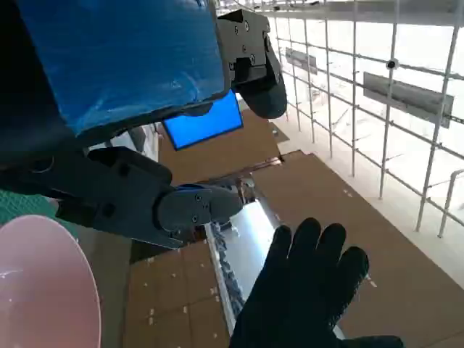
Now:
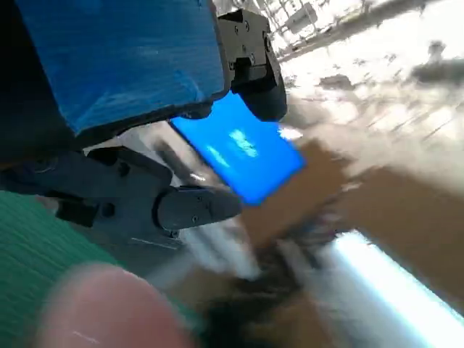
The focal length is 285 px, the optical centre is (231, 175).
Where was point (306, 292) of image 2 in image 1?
[205, 241]
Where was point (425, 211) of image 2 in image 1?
[328, 202]
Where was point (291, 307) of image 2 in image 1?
[187, 251]
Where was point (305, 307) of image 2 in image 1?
[200, 253]
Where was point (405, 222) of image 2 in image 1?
[309, 206]
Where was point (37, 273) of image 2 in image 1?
out of view
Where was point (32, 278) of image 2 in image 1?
out of view
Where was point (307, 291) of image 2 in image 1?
[207, 241]
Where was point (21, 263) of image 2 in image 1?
out of view
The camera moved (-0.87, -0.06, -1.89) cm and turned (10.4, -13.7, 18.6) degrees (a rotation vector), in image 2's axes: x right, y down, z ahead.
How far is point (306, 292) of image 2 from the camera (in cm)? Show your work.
Match in image 1: (205, 241)
Lens distortion: small
Corrected for the turn = (205, 241) rotated by (-10.4, 13.7, -18.6) degrees = (306, 293)
Shift in y = 293 − 292 = 1 px, too small to triangulate
Depth ≈ 293.2 cm
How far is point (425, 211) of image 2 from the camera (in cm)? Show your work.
Match in image 1: (328, 202)
Lens distortion: small
Corrected for the turn = (328, 202) rotated by (-10.4, 13.7, -18.6) degrees = (429, 212)
Shift in x = 429 − 425 = 4 px, too small to triangulate
Depth ≈ 287.7 cm
